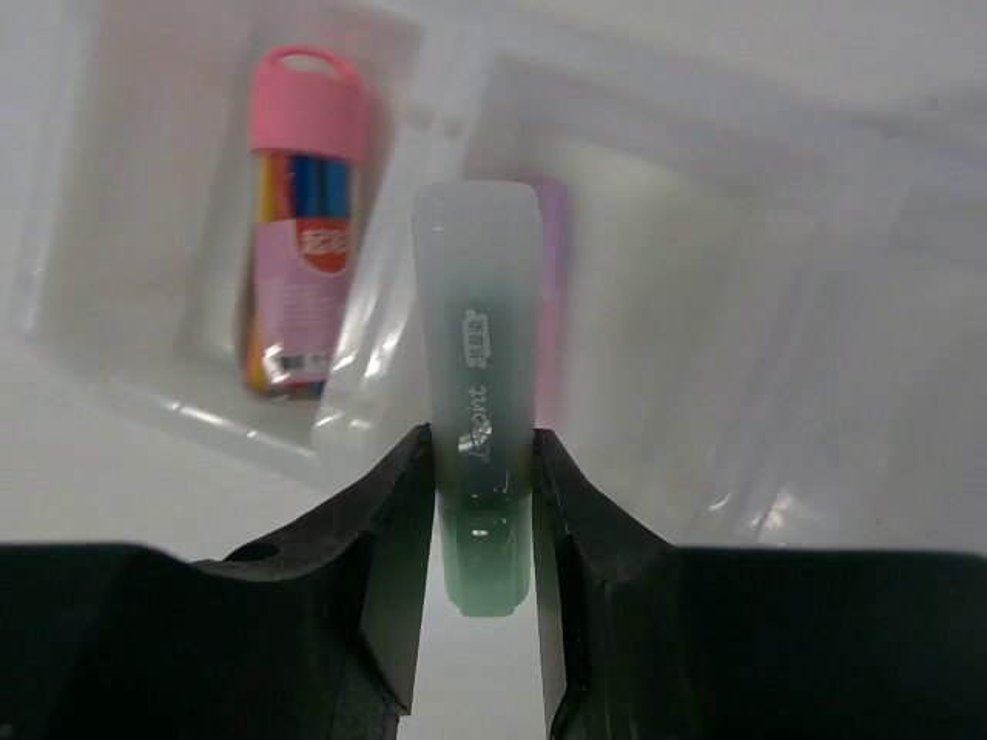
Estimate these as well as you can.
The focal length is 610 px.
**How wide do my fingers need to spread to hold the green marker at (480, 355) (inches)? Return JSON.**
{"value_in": 0.9}

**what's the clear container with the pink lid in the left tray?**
It's a tube of coloured pencils or similar colouring sticks.

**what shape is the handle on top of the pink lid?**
It's a curved loop.

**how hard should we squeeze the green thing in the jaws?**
Lightly, just enough not to slip.

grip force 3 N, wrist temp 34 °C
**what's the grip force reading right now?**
The grip force reads 3 N.

